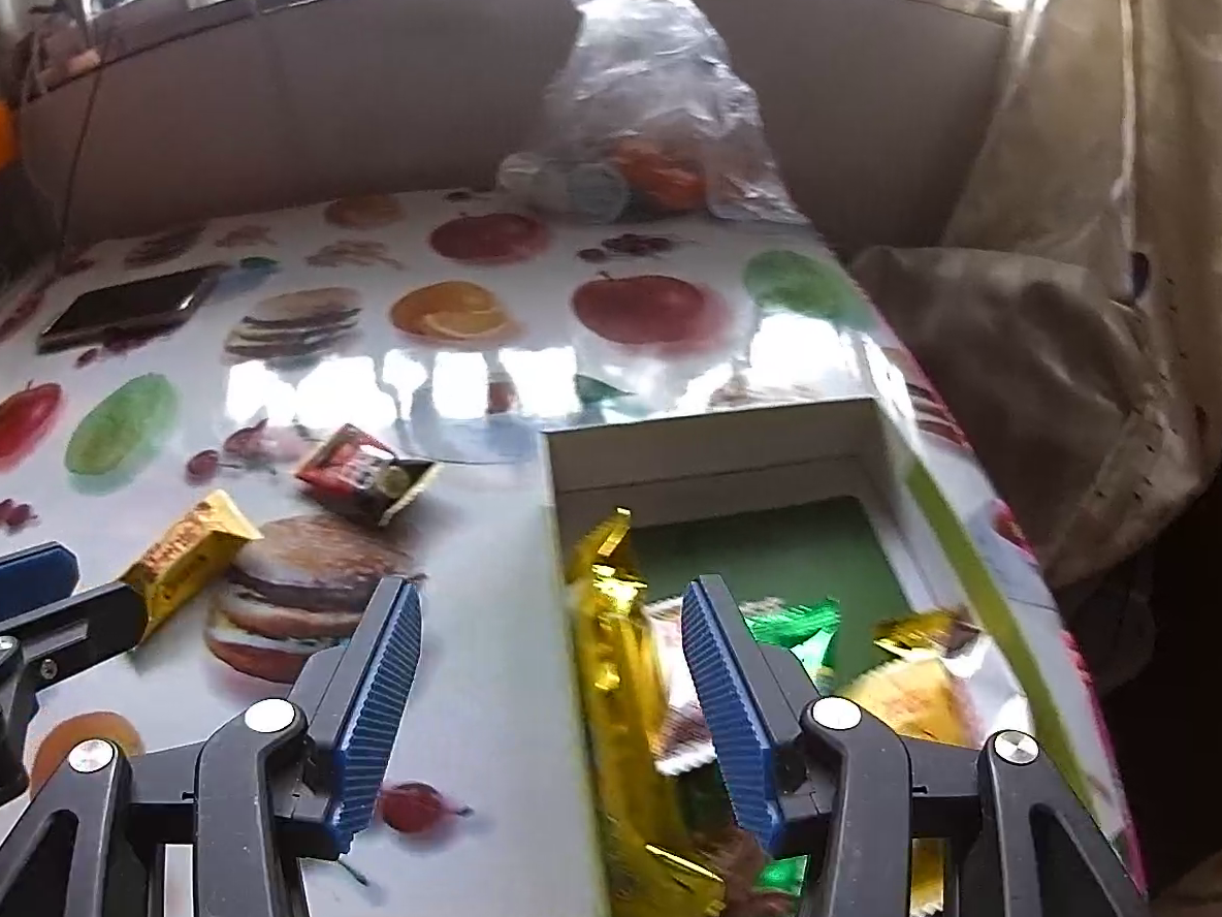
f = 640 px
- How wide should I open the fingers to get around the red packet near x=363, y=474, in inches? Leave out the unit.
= 1.5
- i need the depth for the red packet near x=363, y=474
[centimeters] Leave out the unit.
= 26.3
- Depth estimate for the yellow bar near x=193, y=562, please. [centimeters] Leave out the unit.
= 22.9
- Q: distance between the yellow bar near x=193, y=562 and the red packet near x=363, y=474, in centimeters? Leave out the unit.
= 8.3
